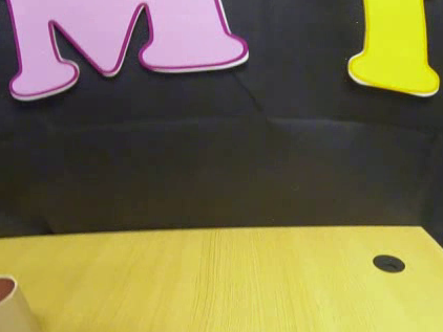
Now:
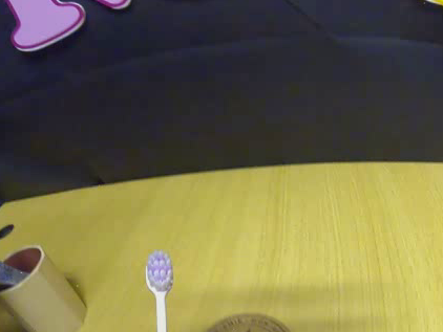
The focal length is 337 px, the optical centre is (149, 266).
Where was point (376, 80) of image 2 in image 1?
[302, 158]
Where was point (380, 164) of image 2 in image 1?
[297, 228]
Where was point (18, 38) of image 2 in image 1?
[15, 85]
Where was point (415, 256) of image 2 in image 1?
[323, 296]
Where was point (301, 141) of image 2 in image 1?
[232, 208]
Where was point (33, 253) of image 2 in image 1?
[1, 283]
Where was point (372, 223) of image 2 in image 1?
[287, 273]
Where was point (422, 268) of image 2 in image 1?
[329, 305]
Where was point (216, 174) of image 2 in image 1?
[156, 232]
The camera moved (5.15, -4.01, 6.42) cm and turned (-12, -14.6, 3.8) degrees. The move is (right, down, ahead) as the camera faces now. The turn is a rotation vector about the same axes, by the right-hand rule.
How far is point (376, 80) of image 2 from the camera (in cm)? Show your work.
Same point in image 1: (302, 158)
Lens distortion: too large to triangulate
Depth by eye ≈ 28.1 cm
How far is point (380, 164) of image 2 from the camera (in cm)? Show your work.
Same point in image 1: (297, 228)
Lens distortion: too large to triangulate
Depth by eye ≈ 39.4 cm
